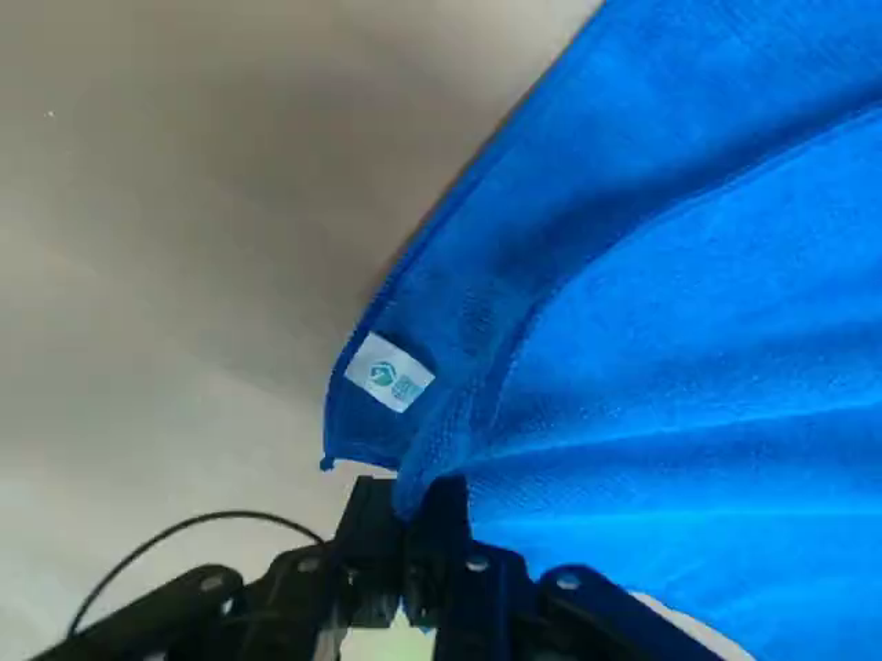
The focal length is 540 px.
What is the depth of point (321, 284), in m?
0.20
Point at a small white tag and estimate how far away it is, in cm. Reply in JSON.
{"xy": [381, 368], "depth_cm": 20.3}
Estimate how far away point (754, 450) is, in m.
0.22
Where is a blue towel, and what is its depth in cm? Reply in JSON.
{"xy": [636, 302], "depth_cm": 19.0}
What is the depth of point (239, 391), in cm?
22.5
